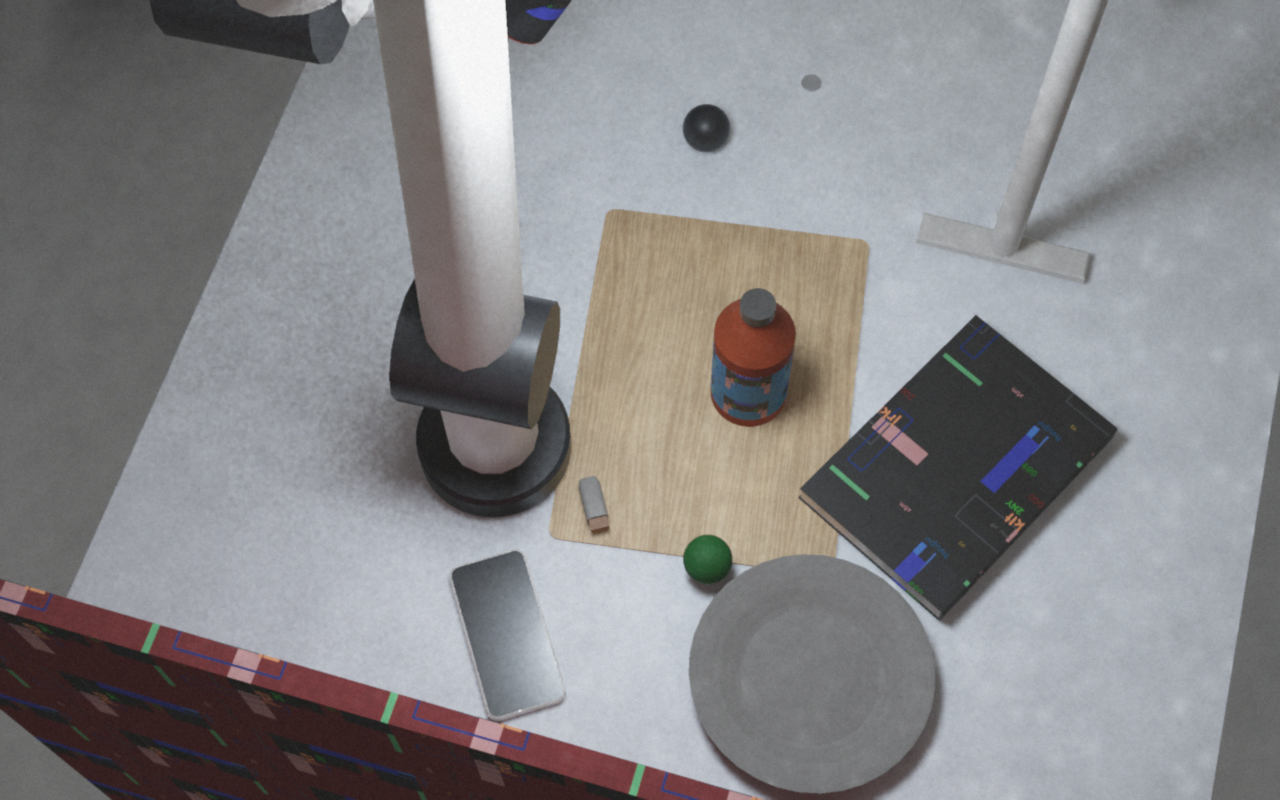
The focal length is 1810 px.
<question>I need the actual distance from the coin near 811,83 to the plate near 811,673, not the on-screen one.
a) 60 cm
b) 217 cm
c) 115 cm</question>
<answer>a</answer>
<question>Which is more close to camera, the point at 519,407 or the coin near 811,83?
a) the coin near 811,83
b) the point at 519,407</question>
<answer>b</answer>
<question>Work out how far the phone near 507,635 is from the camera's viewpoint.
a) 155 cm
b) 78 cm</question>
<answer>a</answer>
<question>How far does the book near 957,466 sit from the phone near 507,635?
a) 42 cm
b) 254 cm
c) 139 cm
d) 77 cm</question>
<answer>a</answer>
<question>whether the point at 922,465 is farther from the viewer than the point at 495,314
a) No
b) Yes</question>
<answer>b</answer>
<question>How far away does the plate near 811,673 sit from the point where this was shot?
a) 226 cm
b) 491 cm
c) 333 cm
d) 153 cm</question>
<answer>d</answer>
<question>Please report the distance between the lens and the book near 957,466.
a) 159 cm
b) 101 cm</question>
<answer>a</answer>
